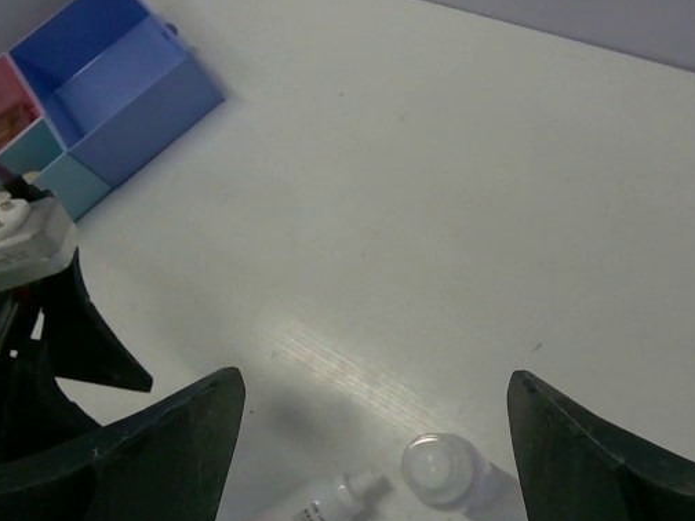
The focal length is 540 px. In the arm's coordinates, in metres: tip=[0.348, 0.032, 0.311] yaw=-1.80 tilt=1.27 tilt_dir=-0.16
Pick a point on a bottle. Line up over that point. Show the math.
Bottle: at (441, 472)
Where the gripper would land: (449, 453)
Offset right in the picture ~ -0.004 m
Offset up in the picture ~ -0.009 m
Picture right, in the arm's axes = (cos(yaw), sin(yaw)) = (cos(-1.80), sin(-1.80)) = (-0.227, -0.974)
Picture up, in the arm's axes = (-sin(yaw), cos(yaw)) = (0.974, -0.227)
Move = offset right * picture right + offset up * picture up = -0.004 * (-0.227, -0.974) + (-0.009) * (0.974, -0.227) = (-0.008, 0.006) m
New position = tip + move = (0.348, 0.032) + (-0.008, 0.006) = (0.340, 0.038) m
Length of the move = sqrt((-0.008)**2 + 0.006**2) = 0.010 m
Lined up before the move (within 0.02 m)? 0.010 < 0.02, so yes
